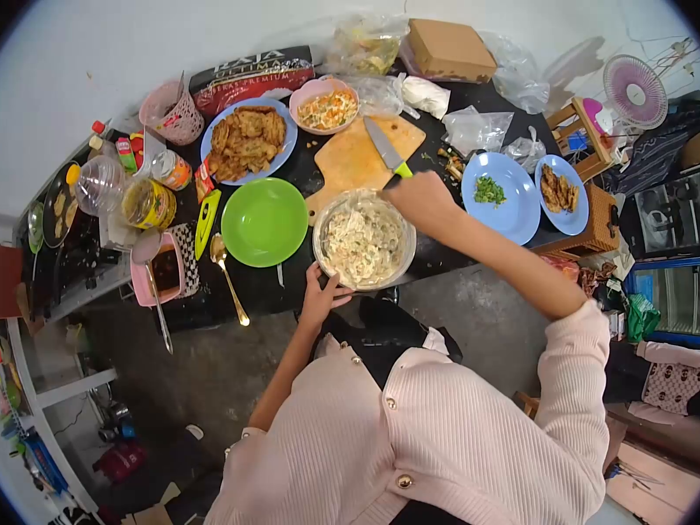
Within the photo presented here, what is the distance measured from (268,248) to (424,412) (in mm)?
400

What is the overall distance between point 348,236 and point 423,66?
44.8 cm

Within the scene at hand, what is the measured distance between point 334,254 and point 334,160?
195 mm

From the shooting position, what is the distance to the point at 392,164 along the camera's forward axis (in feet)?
1.755

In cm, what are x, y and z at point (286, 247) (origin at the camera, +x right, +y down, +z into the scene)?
(-12.0, -2.8, 49.8)

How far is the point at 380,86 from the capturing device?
0.553m

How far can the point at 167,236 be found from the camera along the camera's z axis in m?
0.486

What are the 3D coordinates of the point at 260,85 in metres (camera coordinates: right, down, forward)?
(-0.205, -0.410, 0.498)

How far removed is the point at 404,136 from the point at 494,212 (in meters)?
0.265

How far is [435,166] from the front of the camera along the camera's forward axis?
0.556 m

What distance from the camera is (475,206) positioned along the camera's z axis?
545 mm

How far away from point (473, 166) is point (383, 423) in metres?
0.550

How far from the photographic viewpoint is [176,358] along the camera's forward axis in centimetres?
124.1

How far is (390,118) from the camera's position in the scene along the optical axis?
537mm

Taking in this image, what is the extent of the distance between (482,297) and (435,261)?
0.979 metres

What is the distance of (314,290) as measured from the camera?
1.446ft

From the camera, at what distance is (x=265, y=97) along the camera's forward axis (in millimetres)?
527

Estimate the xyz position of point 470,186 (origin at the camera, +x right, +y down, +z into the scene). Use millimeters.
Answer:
(265, -169, 534)
